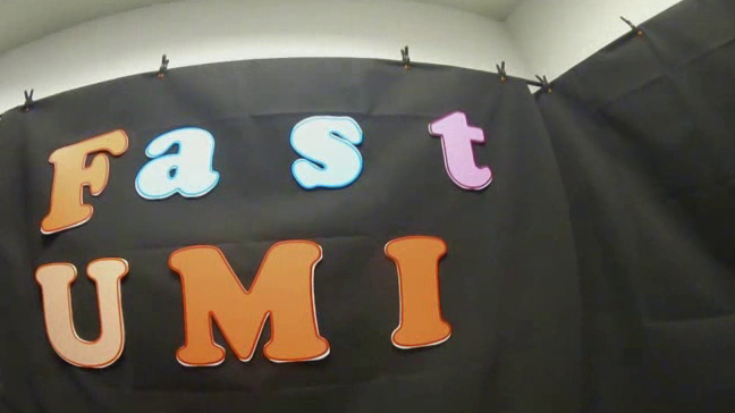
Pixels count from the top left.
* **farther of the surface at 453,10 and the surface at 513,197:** The surface at 453,10.
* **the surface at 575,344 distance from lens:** 957mm.
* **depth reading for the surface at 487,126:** 1209mm.
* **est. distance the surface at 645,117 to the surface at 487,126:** 546mm.
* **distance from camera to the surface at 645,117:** 857mm.
